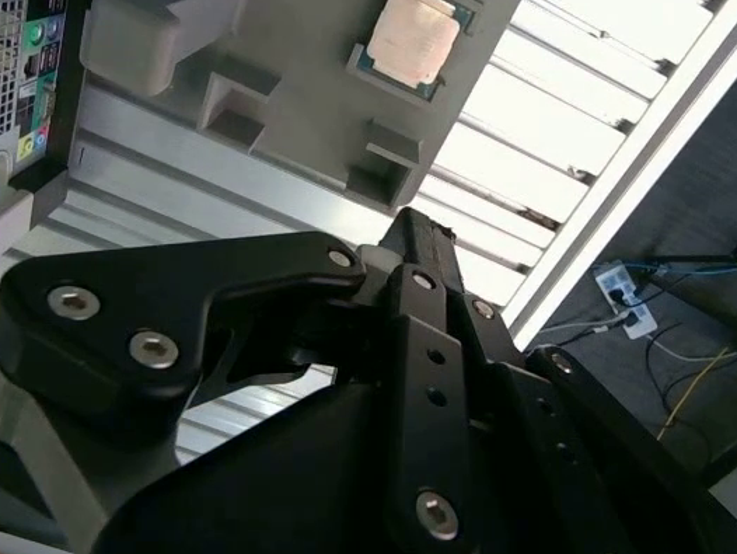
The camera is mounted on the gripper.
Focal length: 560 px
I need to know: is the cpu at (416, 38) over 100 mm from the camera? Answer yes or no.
yes

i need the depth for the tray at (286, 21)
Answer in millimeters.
approx. 319 mm

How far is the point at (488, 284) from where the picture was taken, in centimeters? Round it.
approx. 42 cm

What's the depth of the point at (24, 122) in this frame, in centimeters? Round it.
approx. 32 cm

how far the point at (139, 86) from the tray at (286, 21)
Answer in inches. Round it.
approx. 6 in

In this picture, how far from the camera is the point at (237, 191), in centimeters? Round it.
approx. 39 cm

